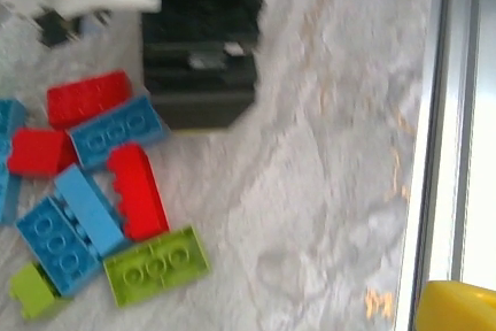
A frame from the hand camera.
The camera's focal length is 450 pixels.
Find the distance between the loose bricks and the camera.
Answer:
11.9in
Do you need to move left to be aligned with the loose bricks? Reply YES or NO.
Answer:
YES
